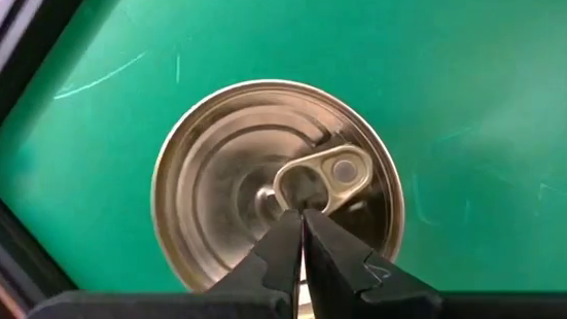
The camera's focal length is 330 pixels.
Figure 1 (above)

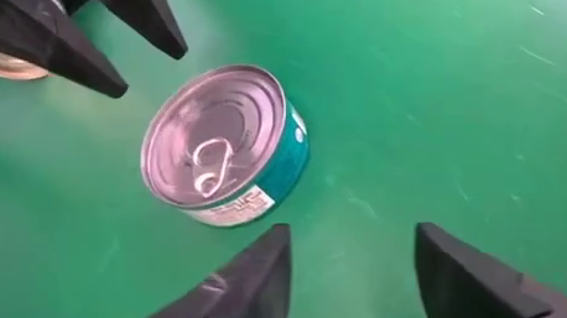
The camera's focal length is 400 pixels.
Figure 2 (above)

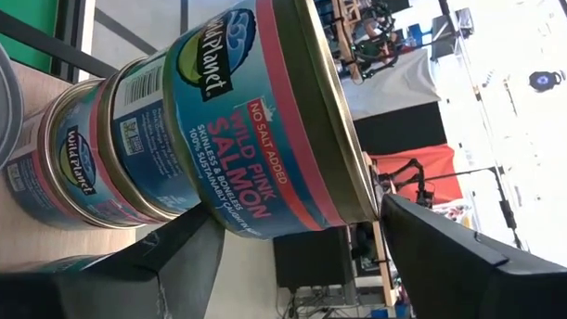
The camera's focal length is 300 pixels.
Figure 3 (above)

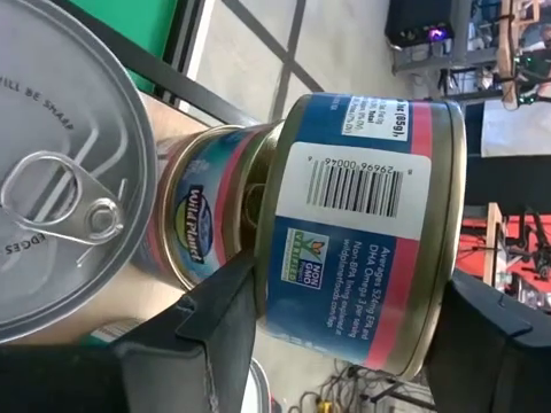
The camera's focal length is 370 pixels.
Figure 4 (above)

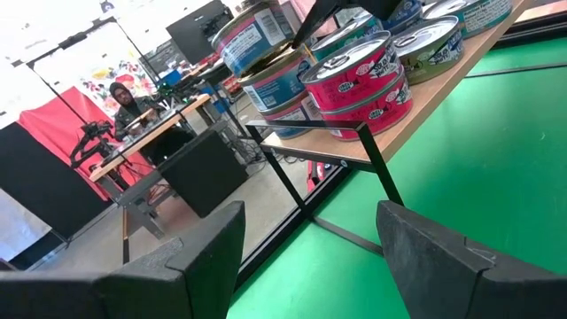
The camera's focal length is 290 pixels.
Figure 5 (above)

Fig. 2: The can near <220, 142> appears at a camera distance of 206 millimetres.
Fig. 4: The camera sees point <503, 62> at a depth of 2619 millimetres.
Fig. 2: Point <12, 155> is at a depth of 345 millimetres.
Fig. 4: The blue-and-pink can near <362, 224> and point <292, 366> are 2132 millimetres apart.
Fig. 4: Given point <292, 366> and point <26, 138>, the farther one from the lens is point <292, 366>.
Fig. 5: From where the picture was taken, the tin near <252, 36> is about 284 millimetres away.
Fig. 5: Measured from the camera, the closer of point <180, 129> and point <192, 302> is point <192, 302>.
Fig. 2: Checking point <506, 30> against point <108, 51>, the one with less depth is point <506, 30>.
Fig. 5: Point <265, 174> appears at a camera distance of 2669 millimetres.
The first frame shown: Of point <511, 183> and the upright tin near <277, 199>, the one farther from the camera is point <511, 183>.
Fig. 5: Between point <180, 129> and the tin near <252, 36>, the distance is 2878 millimetres.
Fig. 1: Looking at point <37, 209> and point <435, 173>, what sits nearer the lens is point <435, 173>.
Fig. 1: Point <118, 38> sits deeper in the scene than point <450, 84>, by 27 millimetres.
